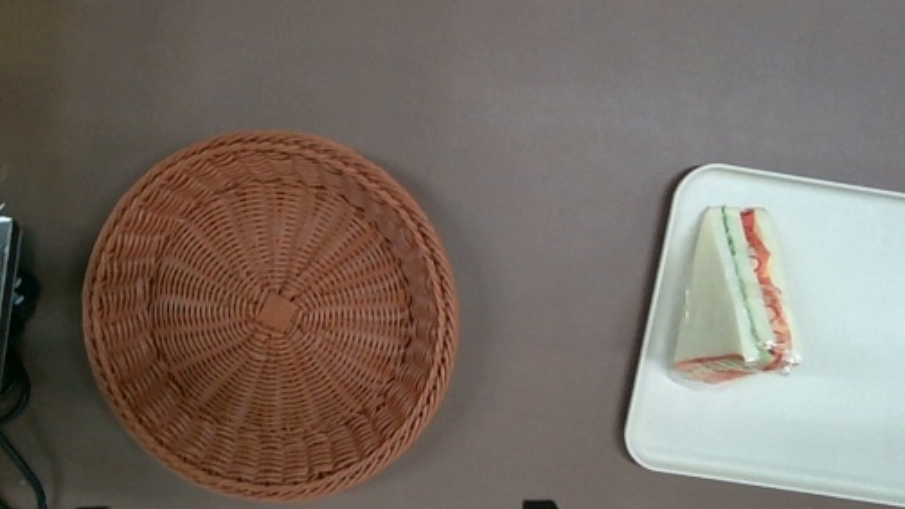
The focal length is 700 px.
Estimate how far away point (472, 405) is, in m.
0.61
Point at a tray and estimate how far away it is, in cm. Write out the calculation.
Position in the image: (875, 421)
Endpoints: (800, 489), (844, 185)
Span in the image = √((844 − 800)² + (489 − 185)²) = 307 px
Real span ≈ 26.7 cm
Depth = focal length × real span / span in the image = 700 × 26.7 / 307 = 60.9 cm
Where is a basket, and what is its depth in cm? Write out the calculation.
Position in the image: (270, 297)
Endpoints: (83, 317), (457, 317)
Span in the image = 457 − 83 = 374 px
Real span ≈ 29.2 cm
Depth = focal length × real span / span in the image = 700 × 29.2 / 374 = 54.7 cm
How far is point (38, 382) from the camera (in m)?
0.61
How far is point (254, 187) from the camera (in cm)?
56.8
